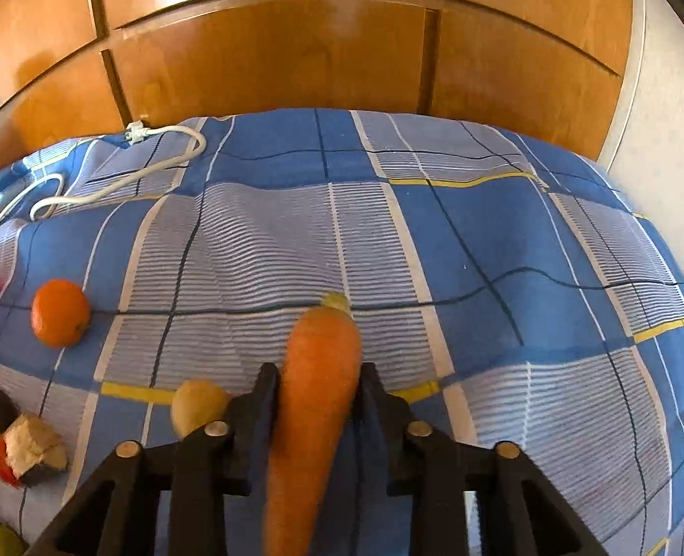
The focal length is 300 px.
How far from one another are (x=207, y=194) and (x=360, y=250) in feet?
0.388

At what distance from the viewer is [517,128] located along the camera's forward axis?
1.138ft

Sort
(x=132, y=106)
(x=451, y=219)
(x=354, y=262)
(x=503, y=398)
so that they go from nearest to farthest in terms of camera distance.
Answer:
(x=503, y=398), (x=354, y=262), (x=451, y=219), (x=132, y=106)

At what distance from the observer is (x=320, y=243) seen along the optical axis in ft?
0.562

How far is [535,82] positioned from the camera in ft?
0.942

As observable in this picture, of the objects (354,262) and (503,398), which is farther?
(354,262)

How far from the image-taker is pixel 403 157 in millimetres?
239

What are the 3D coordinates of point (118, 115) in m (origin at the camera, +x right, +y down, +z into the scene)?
(-0.286, -0.220, 0.271)

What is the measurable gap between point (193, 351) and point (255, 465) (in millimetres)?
76

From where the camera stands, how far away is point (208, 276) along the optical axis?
0.502ft

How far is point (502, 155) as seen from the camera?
0.825ft

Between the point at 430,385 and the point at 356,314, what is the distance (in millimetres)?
48

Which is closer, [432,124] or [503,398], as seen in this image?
[503,398]

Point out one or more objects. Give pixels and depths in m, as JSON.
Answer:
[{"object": "orange carrot", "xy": [314, 420], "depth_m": 0.092}]

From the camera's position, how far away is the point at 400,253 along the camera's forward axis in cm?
16.9

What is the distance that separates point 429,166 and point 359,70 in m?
0.167

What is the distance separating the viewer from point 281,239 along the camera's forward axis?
0.564 ft

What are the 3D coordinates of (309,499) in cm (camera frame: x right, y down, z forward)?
(-0.9, 7.3, 8.0)
